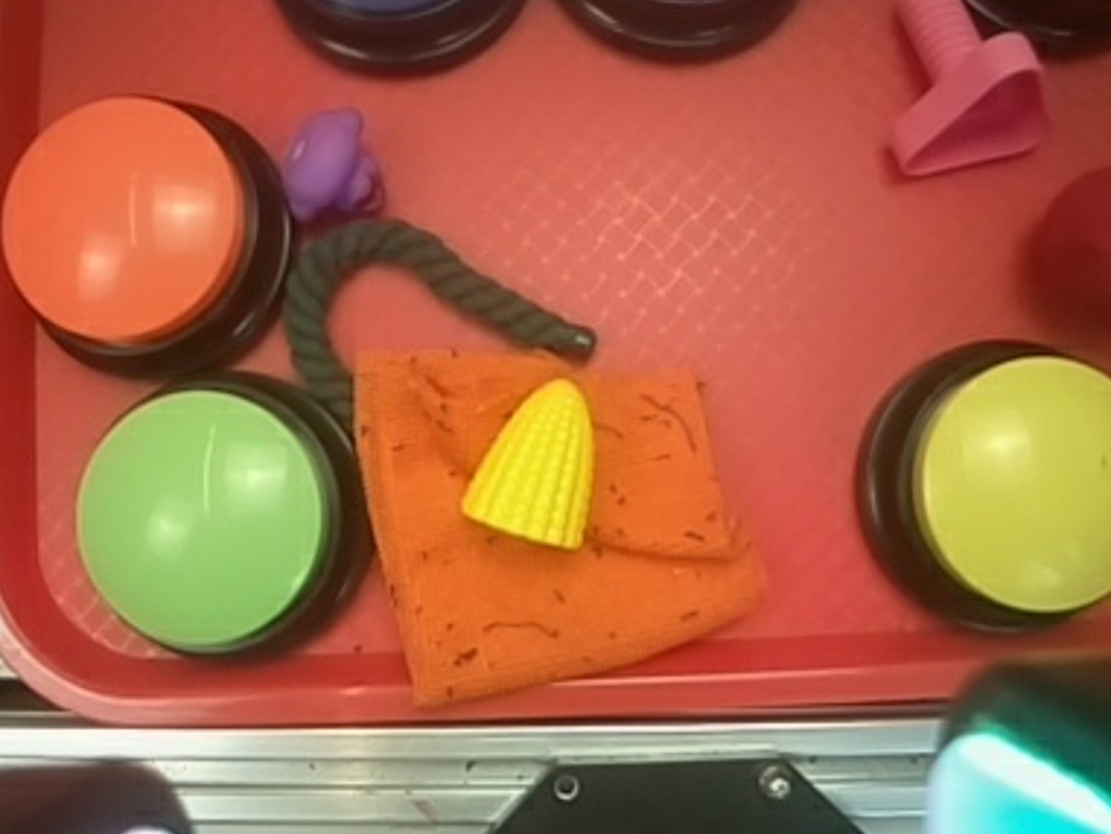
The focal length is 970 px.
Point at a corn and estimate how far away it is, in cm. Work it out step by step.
Pixel: (535, 473)
Opposite edges: (518, 538), (562, 381)
Size in the image = sqrt((562 - 518)^2 + (538 - 381)^2) = 163 px
Actual size: about 4.4 cm
Distance = focal length * actual size / size in the image = 970 * 4.4 / 163 = 26.2 cm
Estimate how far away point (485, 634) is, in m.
0.264
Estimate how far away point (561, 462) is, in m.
0.249
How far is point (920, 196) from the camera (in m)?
0.299
